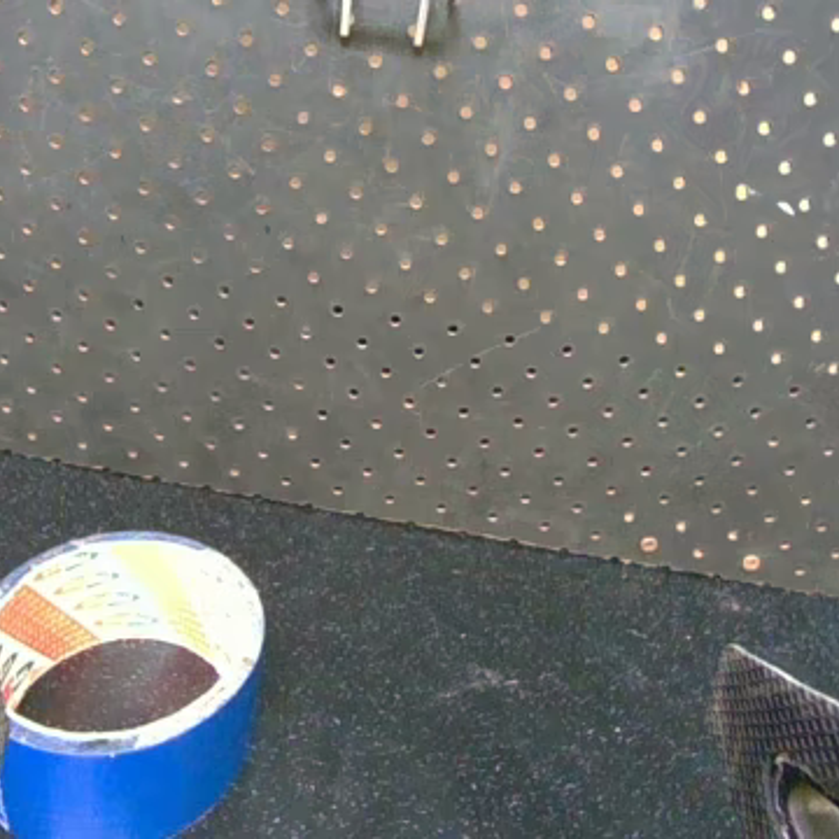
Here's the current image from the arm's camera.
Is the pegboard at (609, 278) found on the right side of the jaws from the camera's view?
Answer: Yes
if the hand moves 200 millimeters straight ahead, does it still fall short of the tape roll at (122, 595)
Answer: No
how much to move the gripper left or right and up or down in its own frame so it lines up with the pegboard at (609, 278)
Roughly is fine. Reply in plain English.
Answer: Aligning the claw with the pegboard at (609, 278) in the gripper's frame takes 99 millimeters to the right and 22 millimeters down.
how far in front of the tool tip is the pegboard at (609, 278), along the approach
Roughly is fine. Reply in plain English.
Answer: The forward distance from the fingertips along the gripper's axis to the pegboard at (609, 278) is 237 millimeters.
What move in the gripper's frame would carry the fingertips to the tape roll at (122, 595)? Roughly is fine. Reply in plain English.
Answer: Measured from the fingertips in the end effector's frame, the tape roll at (122, 595) lies 88 millimeters to the left, 110 millimeters down and 139 millimeters forward.
